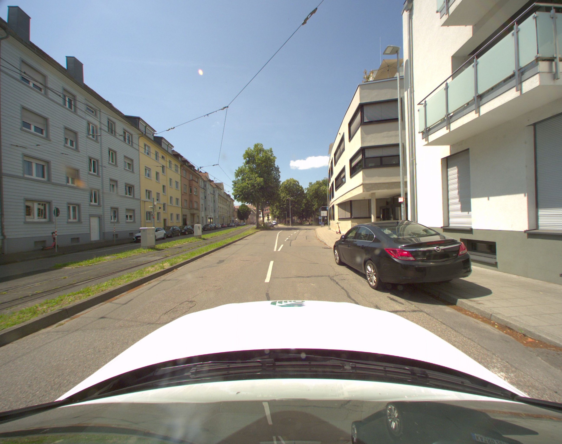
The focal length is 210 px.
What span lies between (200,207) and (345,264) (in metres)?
53.1

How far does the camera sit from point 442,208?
7332mm

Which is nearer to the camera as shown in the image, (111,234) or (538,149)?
(538,149)

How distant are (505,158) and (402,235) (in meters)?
3.41

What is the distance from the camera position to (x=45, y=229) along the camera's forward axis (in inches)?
591

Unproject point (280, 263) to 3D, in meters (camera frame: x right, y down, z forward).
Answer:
(-0.18, 1.54, 7.64)

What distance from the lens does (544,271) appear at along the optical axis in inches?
178

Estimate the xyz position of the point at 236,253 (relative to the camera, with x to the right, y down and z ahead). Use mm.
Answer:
(-2523, 1693, 11059)

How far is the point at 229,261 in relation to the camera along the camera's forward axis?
852cm

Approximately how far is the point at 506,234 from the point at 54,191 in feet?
83.0

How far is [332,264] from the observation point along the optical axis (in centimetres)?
749

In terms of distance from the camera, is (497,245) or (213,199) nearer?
(497,245)

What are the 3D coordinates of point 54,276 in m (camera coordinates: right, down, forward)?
(-7.54, 1.81, 6.87)

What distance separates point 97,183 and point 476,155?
27.5 metres

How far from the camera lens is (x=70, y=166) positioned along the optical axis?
1720 cm

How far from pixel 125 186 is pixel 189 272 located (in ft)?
80.8

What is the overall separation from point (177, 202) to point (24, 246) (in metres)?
27.1

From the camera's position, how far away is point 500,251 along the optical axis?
5408 mm

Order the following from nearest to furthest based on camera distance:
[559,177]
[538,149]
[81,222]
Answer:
[559,177] < [538,149] < [81,222]

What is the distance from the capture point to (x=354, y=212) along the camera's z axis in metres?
20.5

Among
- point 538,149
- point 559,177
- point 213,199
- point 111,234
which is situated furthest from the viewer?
point 213,199

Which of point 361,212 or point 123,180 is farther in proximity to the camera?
point 123,180

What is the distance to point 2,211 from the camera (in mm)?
12551
